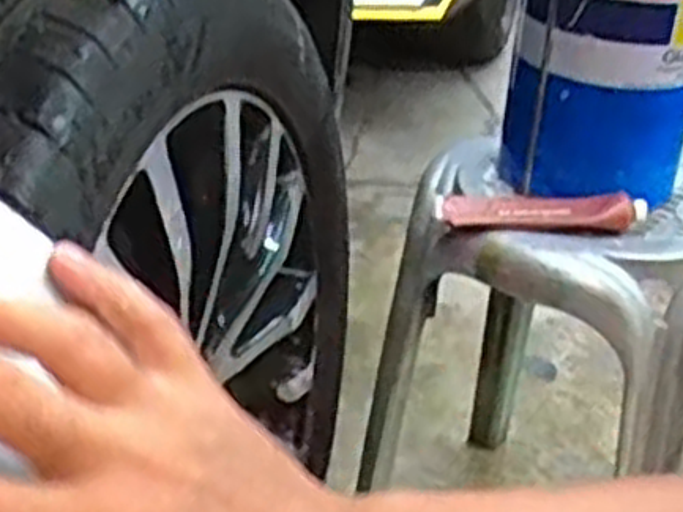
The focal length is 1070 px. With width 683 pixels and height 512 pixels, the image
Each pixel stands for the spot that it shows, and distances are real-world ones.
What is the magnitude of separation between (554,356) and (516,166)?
2.007 feet

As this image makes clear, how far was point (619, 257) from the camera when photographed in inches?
33.56

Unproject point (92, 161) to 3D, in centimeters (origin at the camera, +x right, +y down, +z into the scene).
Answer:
(-12.2, -4.6, 55.1)

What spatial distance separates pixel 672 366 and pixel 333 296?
0.33 meters

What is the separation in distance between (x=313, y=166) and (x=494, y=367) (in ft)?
1.54

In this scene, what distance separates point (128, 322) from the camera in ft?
1.19

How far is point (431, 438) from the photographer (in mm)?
1386

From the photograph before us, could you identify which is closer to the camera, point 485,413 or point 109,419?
point 109,419

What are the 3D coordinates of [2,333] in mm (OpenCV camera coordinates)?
(-101, 24, 334)

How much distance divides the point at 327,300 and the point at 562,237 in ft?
0.86

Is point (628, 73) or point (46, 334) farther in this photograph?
point (628, 73)

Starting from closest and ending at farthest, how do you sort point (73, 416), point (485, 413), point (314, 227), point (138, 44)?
point (73, 416) < point (138, 44) < point (314, 227) < point (485, 413)

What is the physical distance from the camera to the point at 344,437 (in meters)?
1.38

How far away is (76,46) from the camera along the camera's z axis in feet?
1.85

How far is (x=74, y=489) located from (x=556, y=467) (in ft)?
3.57

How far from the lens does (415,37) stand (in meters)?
2.38

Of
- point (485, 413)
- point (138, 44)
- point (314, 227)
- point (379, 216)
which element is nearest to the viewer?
point (138, 44)

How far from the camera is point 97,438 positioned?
0.31 metres

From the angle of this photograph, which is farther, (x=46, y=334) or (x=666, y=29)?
(x=666, y=29)

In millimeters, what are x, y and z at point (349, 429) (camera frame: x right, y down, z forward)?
(10, 224, 1382)

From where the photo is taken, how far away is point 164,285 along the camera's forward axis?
2.234 feet

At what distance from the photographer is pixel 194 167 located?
2.456ft

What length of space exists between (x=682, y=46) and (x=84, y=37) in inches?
19.63
